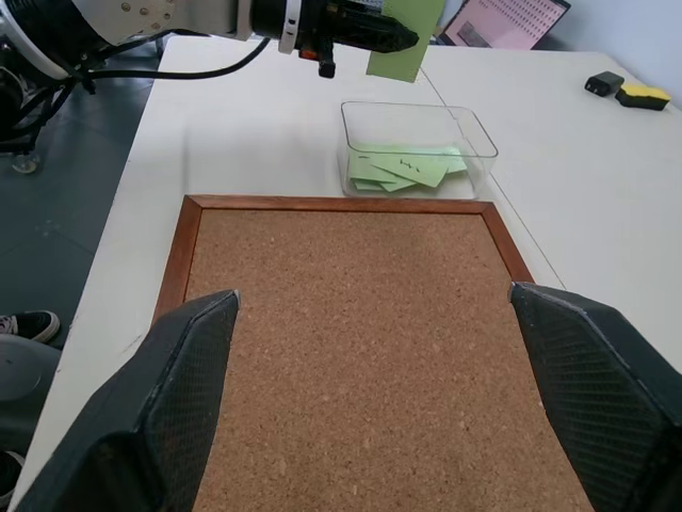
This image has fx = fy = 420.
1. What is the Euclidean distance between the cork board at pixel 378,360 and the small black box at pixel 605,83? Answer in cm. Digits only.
60
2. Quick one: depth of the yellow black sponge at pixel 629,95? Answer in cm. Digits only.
60
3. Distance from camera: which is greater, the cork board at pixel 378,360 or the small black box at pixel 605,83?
small black box
